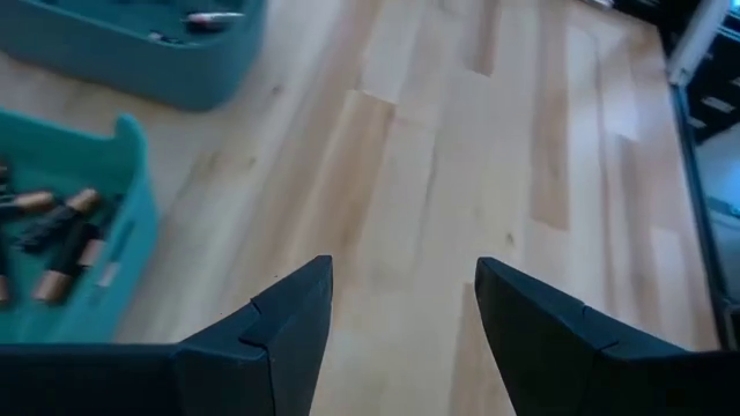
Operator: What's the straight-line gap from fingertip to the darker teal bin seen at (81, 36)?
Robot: 10.0 inches
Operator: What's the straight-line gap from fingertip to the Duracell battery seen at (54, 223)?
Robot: 9.0 inches
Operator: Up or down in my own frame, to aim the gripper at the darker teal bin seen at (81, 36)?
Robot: up
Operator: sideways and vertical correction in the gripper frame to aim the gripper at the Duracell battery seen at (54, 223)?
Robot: left by 7.9 inches, then down by 1.0 inches
